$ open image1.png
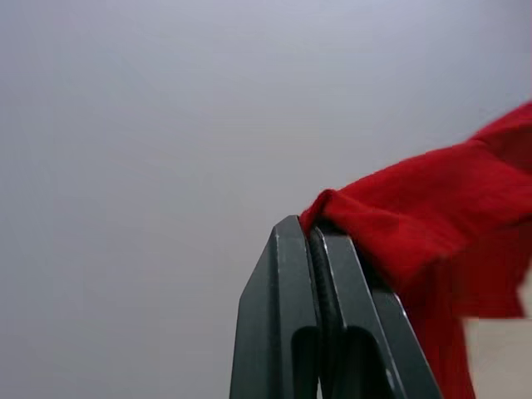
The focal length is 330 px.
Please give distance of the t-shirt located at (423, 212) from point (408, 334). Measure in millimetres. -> 40
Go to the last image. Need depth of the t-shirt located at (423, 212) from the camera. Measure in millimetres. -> 91
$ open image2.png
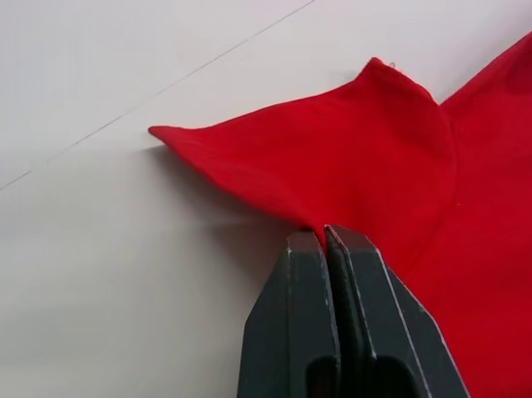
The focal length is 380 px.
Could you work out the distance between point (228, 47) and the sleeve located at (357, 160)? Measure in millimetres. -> 126
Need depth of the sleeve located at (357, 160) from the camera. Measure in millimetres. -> 139
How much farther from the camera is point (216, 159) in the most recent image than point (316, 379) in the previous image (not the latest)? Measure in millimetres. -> 79
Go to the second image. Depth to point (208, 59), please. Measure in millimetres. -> 217
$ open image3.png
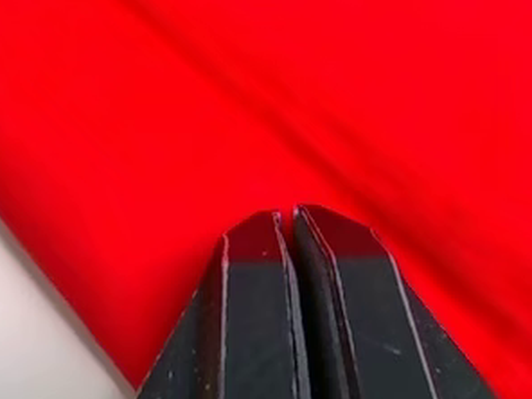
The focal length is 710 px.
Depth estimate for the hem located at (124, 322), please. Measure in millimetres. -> 94
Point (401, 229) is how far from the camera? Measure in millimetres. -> 100
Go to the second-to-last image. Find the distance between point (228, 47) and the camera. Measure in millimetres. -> 224
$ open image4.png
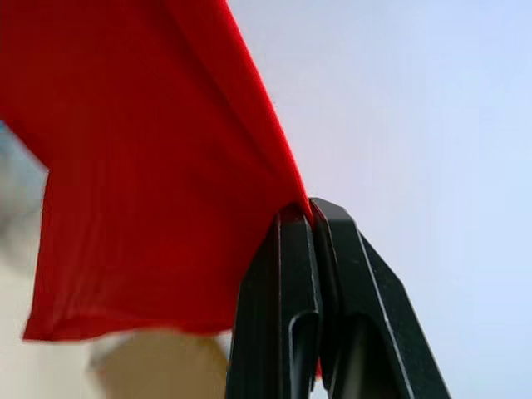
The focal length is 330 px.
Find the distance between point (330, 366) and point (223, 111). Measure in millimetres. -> 65
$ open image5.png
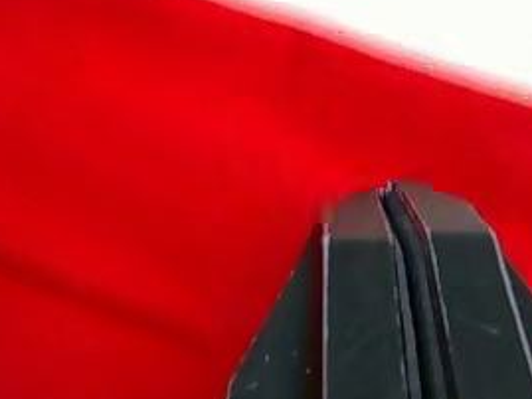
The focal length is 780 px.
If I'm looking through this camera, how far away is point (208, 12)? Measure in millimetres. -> 136
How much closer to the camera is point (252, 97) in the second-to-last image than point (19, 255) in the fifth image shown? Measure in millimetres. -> 30
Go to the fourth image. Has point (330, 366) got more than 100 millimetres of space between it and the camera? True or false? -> False.
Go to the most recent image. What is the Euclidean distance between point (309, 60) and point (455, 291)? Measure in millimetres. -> 72
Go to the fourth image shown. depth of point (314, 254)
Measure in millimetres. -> 69
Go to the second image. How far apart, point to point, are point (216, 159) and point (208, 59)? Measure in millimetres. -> 100
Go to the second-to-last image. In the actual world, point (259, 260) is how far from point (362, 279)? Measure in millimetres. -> 21
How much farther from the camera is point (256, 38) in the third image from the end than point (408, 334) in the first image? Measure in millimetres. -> 52
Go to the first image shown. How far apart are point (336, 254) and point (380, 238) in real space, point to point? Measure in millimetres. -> 14
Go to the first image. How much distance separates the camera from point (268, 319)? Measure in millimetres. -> 63
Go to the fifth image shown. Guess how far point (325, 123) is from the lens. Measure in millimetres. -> 120
